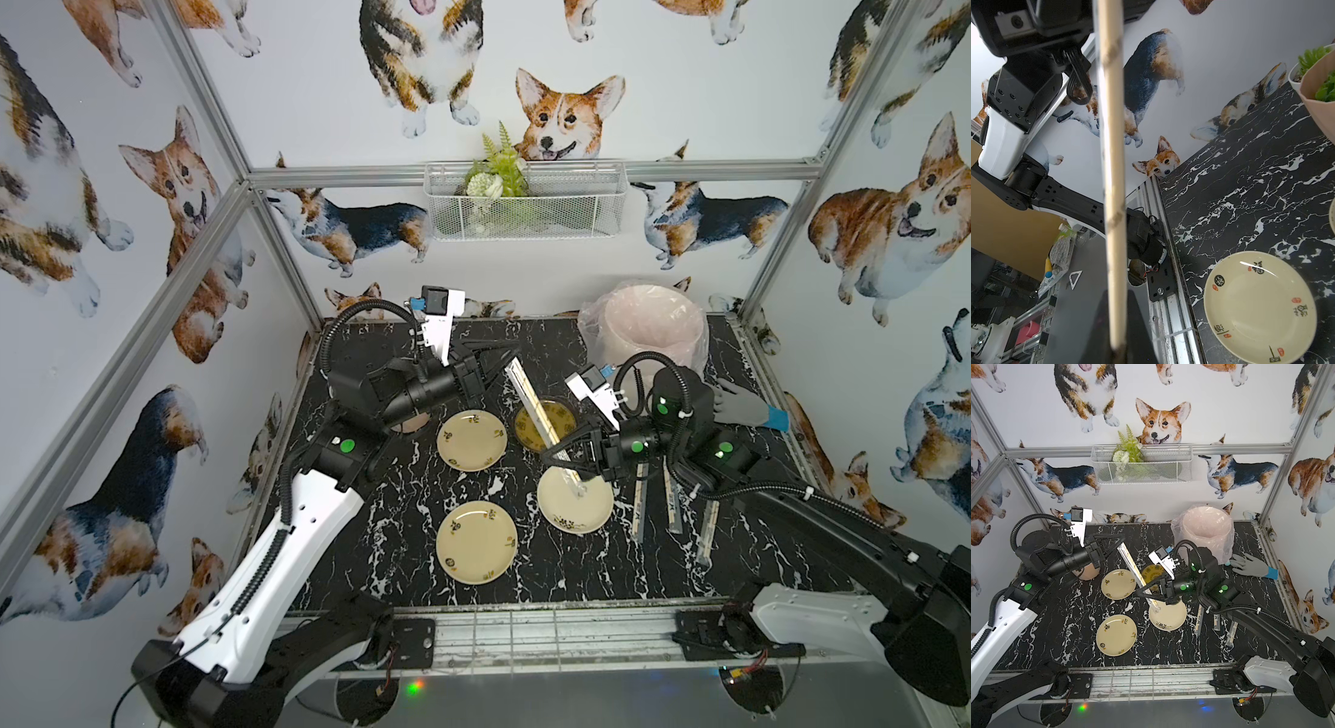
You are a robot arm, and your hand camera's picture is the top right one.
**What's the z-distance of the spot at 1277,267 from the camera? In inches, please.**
About 13.7in

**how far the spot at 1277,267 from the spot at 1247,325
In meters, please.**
About 0.093m

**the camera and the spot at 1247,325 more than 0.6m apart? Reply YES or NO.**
NO

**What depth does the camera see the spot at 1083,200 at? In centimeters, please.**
About 41.3cm

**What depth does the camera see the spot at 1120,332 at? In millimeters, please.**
About 61mm

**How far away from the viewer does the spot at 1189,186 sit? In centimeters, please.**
About 60.9cm

